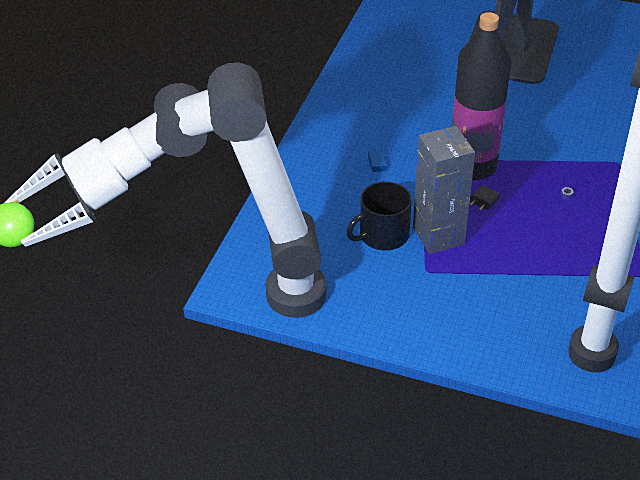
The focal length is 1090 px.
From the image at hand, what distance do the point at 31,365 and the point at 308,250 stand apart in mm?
1311

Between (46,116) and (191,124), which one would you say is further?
(46,116)

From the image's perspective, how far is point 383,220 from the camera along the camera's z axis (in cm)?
177.9

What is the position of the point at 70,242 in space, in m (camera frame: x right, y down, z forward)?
(-0.687, 0.007, 3.003)

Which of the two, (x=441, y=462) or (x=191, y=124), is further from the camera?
(x=441, y=462)

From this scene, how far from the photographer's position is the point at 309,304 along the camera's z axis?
5.597ft

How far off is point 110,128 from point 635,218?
7.328 feet

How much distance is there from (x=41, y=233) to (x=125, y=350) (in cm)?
121.2

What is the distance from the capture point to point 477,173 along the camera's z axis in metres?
1.935

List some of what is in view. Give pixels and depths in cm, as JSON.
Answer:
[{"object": "block", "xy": [377, 160], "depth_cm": 196.8}, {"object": "bottle", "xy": [482, 94], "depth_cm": 181.2}]

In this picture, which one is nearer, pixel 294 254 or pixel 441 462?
pixel 294 254

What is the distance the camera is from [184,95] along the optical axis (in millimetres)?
1566

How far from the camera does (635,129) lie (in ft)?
4.252

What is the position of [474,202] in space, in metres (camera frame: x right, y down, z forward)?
(0.268, -0.065, 1.889)

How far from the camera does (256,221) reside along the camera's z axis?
1.882 metres

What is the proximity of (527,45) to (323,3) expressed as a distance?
1.712 m

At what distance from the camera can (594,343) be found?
5.290 feet

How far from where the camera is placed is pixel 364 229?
1.820 metres
